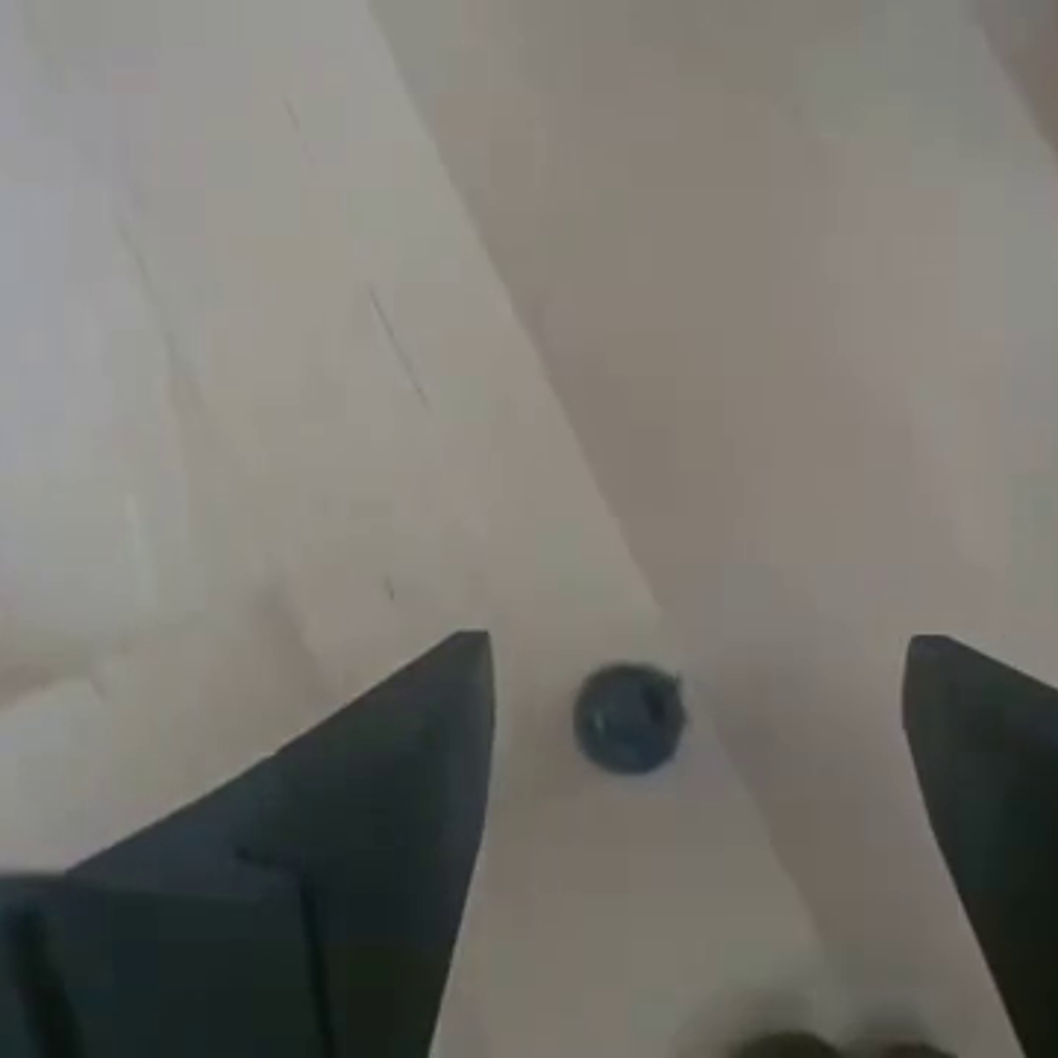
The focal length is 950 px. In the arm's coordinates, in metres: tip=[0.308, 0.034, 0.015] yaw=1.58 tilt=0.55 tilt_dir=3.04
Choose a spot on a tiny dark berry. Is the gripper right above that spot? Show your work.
Tiny dark berry: pixel (627, 715)
Going straight down, the gripper lands at: (687, 696)
Offset right in the picture ≈ -0.008 m
Offset up in the picture ≈ -0.003 m
Picture right, in the arm's axes = (cos(yaw), sin(yaw)) = (cos(1.58), sin(1.58)) = (-0.009, 1.000)
Picture up, in the arm's axes = (-sin(yaw), cos(yaw)) = (-1.000, -0.009)
Move = offset right · picture right + offset up · picture up = -0.008 · (-0.009, 1.000) + (-0.003) · (-1.000, -0.009) = (0.003, -0.008) m
Goal = tip + move = (0.308, 0.034) + (0.003, -0.008) = (0.311, 0.026) m
Length of the move = √(0.003² + (-0.008)²) = 0.009 m
Lined up (within 0.02 m)? 0.009 < 0.02, so yes
